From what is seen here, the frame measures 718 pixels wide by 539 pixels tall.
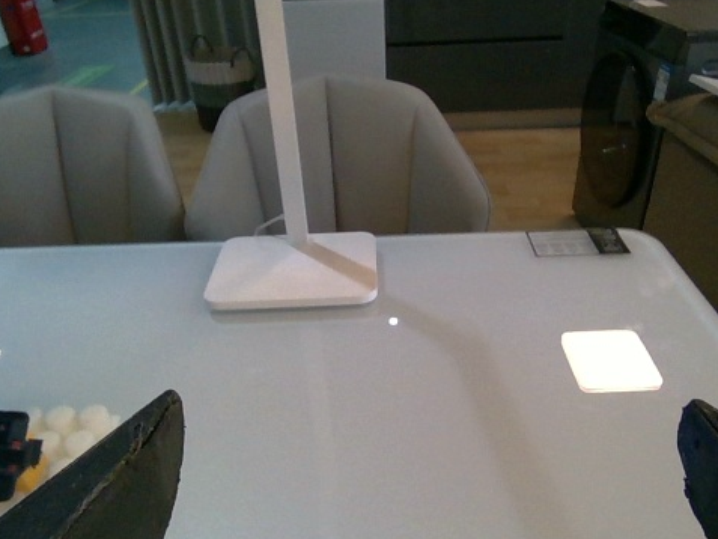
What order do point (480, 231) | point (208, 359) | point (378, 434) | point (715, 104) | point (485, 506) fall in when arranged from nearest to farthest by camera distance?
1. point (485, 506)
2. point (378, 434)
3. point (208, 359)
4. point (480, 231)
5. point (715, 104)

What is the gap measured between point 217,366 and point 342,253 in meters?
0.247

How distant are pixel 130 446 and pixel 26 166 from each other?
114.5 centimetres

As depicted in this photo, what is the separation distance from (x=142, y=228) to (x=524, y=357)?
2.306 feet

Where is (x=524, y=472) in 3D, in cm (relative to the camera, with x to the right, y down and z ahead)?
(14.9, 18.2, 52.9)

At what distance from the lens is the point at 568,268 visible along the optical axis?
2.674 ft

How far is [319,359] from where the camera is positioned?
677 mm

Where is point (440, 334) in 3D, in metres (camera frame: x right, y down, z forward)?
(0.096, 0.078, 0.704)

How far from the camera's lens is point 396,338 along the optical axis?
706mm

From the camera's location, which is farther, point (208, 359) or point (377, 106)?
point (377, 106)

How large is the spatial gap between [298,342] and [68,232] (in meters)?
0.630

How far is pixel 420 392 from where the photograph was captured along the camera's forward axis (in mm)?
623

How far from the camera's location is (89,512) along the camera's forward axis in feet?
0.237

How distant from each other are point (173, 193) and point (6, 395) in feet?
1.572

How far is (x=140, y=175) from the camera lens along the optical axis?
1040 millimetres

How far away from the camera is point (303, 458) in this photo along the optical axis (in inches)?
21.85

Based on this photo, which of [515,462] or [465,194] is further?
[465,194]

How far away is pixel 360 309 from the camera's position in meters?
0.757

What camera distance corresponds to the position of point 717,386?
60.8cm

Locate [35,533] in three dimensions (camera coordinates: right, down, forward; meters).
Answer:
(-0.036, 0.030, 0.068)

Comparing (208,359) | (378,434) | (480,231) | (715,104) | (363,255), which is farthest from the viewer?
(715,104)

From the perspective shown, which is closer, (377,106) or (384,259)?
(384,259)

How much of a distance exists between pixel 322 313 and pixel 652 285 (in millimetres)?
434
